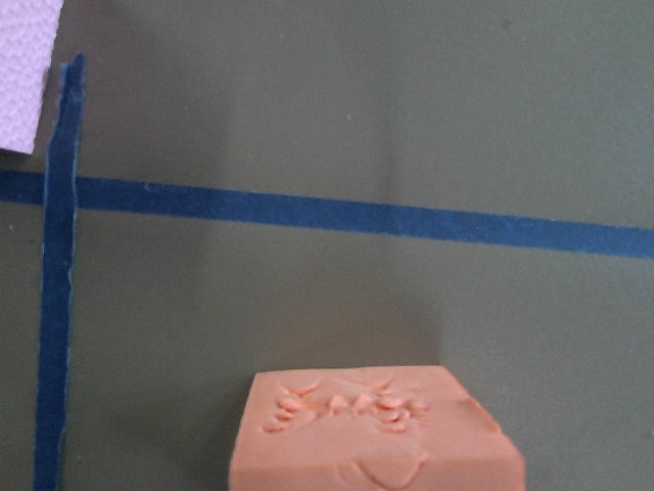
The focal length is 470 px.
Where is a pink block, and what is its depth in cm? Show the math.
Position in the image: (378, 429)
Edge pixels: (240, 428), (499, 428)
Apparent span = 499 - 240 = 259 px
Physical span ≈ 6.1 cm
Distance = focal length · physical span / apparent span = 470 · 6.1 / 259 = 11.1 cm
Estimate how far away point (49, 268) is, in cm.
14.7
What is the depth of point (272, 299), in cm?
15.2
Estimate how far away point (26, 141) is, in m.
0.140
